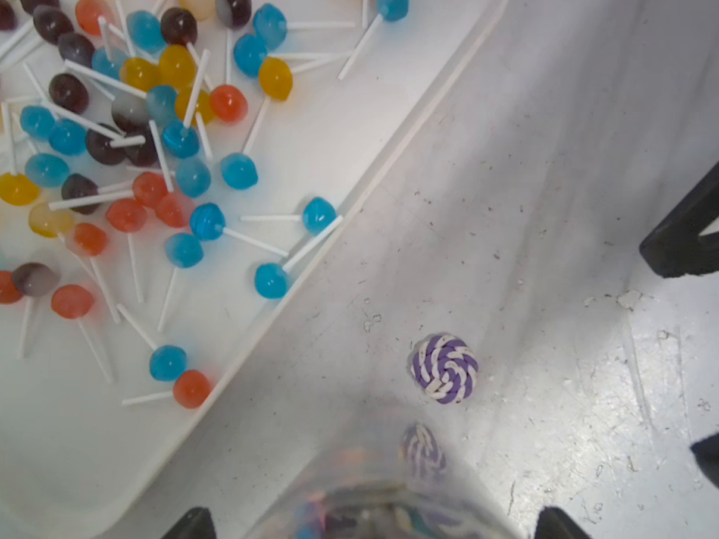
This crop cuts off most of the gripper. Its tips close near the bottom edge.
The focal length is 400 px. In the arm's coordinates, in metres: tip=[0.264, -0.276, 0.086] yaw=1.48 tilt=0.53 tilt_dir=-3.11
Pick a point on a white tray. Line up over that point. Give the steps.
White tray: pixel (66, 454)
Spot straight below the gripper: (380, 440)
Error right in the image ≈ -0.136 m
Error up in the image ≈ -0.006 m
Image right, in the arm's axes = (cos(yaw), sin(yaw)) = (cos(1.48), sin(1.48)) = (0.091, 0.996)
Image up, in the arm's axes = (-sin(yaw), cos(yaw)) = (-0.996, 0.091)
Move = error right × image right + error up × image up = -0.136 × (0.091, 0.996) + (-0.006) × (-0.996, 0.091) = (-0.006, -0.136) m
Goal = tip + move = (0.264, -0.276) + (-0.006, -0.136) = (0.258, -0.412) m
Distance to move = √((-0.006)² + (-0.136)²) = 0.136 m
Lined up to begin with (within 0.02 m)? 0.136 ≥ 0.02, so no
